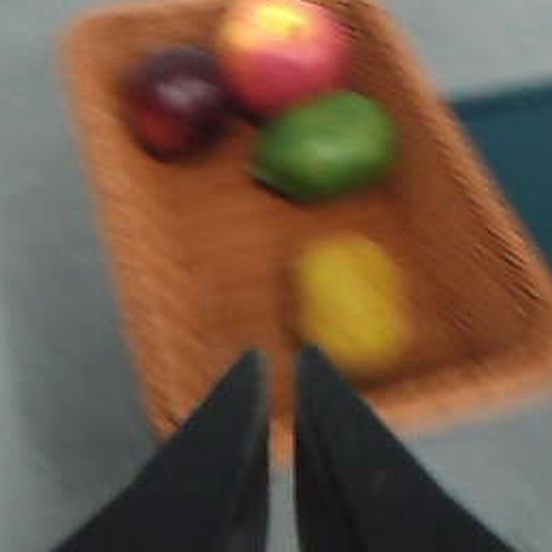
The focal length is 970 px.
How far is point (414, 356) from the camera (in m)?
0.483
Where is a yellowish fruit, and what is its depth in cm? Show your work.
Location: (352, 299)
Opposite edges: (338, 238), (366, 378)
Apparent size = sqrt((366 - 338)^2 + (378 - 238)^2) = 143 px
Actual size ≈ 6.7 cm
Distance from the camera = focal length * actual size / apparent size = 970 * 6.7 / 143 = 45.4 cm
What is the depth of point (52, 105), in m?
0.603
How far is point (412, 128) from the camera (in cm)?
53.8
